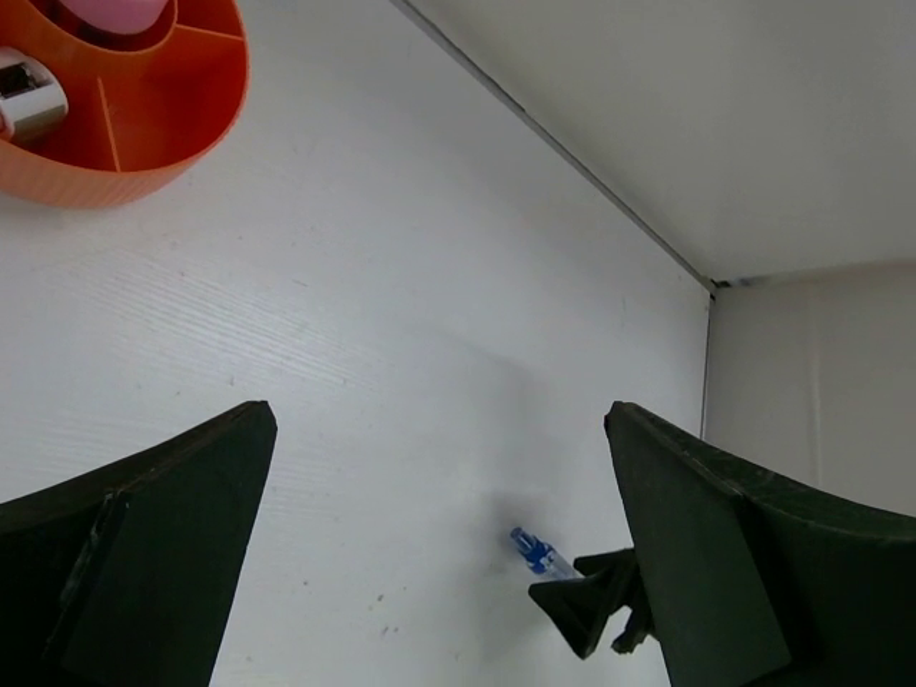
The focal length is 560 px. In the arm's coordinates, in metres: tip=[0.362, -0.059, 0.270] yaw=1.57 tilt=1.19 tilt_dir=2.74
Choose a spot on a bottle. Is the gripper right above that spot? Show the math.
Bottle: at (538, 554)
Spot straight below the gripper: (152, 420)
Error right in the image ≈ 0.344 m
Error up in the image ≈ -0.128 m
Image right, in the arm's axes = (cos(yaw), sin(yaw)) = (cos(1.57), sin(1.57)) = (0.001, 1.000)
Image up, in the arm's axes = (-sin(yaw), cos(yaw)) = (-1.000, 0.001)
Move = error right · image right + error up · image up = 0.344 · (0.001, 1.000) + (-0.128) · (-1.000, 0.001) = (0.128, 0.344) m
New position = tip + move = (0.362, -0.059) + (0.128, 0.344) = (0.490, 0.285) m
Length of the move = √(0.128² + 0.344²) = 0.367 m
Lined up (within 0.02 m)? 0.367 ≥ 0.02, so no
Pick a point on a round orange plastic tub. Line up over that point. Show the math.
Round orange plastic tub: at (158, 96)
Spot straight below the gripper: (152, 420)
Error right in the image ≈ -0.017 m
Error up in the image ≈ 0.188 m
Image right, in the arm's axes = (cos(yaw), sin(yaw)) = (cos(1.57), sin(1.57)) = (0.001, 1.000)
Image up, in the arm's axes = (-sin(yaw), cos(yaw)) = (-1.000, 0.001)
Move = error right · image right + error up · image up = -0.017 · (0.001, 1.000) + 0.188 · (-1.000, 0.001) = (-0.188, -0.017) m
New position = tip + move = (0.362, -0.059) + (-0.188, -0.017) = (0.174, -0.076) m
Length of the move = √((-0.188)² + (-0.017)²) = 0.189 m
Lined up to begin with (within 0.02 m)? 0.189 ≥ 0.02, so no
